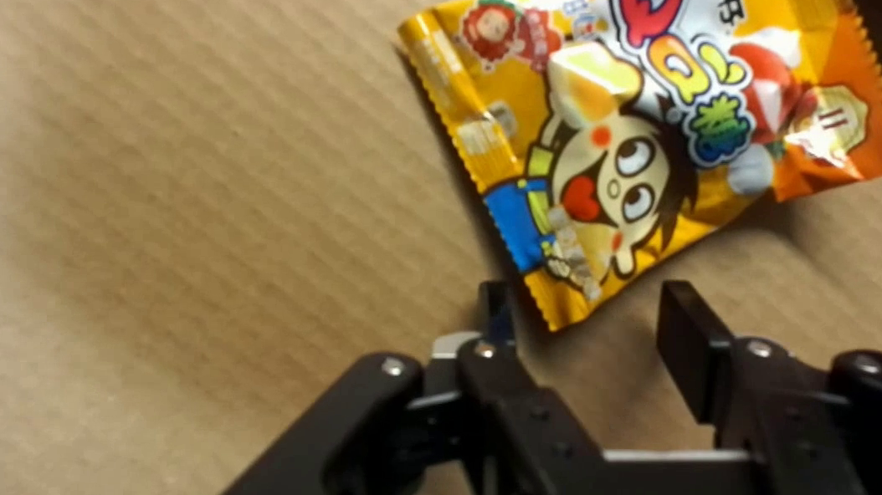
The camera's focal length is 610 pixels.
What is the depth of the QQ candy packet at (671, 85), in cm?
15.9
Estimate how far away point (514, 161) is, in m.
0.159
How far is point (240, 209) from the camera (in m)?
0.165
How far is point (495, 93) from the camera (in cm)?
15.8
